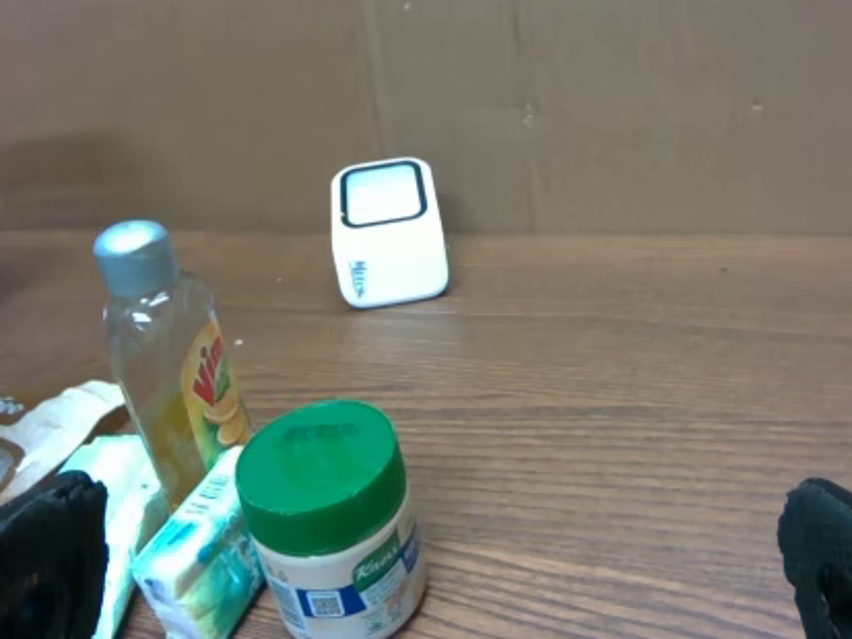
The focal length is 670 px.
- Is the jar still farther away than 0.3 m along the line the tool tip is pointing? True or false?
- False.
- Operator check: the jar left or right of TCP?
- Left.
